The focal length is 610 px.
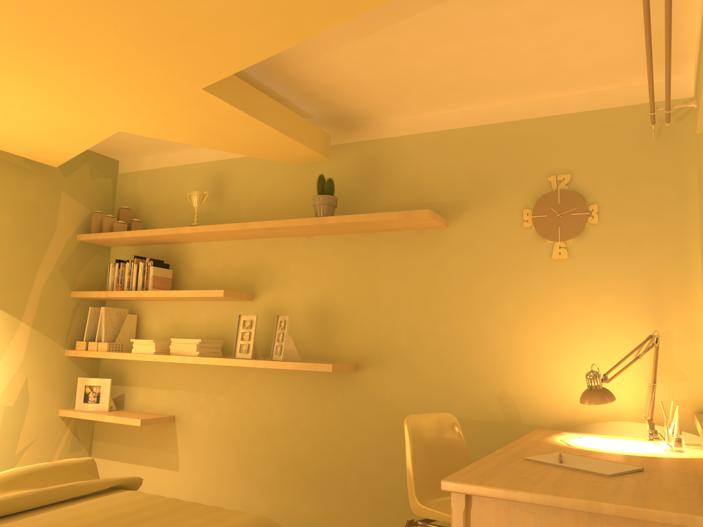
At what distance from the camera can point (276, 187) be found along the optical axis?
3909 mm

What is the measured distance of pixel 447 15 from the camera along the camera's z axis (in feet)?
8.01

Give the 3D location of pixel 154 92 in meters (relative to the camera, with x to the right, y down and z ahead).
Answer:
(-0.87, -0.76, 2.70)

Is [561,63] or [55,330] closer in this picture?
[561,63]

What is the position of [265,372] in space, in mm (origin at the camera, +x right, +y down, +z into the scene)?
(-531, 674, 3749)

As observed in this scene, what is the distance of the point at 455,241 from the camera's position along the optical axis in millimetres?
3307

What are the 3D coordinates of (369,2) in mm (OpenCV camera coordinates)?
(58, -829, 1931)

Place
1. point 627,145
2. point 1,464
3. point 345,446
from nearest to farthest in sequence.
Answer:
point 627,145 → point 345,446 → point 1,464

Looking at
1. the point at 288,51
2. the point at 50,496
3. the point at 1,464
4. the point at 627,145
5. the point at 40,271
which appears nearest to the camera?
the point at 50,496

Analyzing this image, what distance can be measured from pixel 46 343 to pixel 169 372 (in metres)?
0.82

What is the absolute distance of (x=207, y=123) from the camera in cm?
306

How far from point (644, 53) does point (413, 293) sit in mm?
1603

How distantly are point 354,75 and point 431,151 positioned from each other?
2.25ft

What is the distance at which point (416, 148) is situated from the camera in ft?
11.5

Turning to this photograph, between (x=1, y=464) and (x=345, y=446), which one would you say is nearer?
(x=345, y=446)

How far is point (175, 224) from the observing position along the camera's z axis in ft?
14.0

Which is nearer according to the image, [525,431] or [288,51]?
[288,51]

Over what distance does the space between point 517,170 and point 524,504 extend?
2.01 meters

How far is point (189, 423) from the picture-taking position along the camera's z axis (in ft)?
13.0

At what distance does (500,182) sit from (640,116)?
0.73m

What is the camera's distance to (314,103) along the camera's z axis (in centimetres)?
339

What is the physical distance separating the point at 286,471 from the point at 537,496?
2.31 meters

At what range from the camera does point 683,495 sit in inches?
62.0
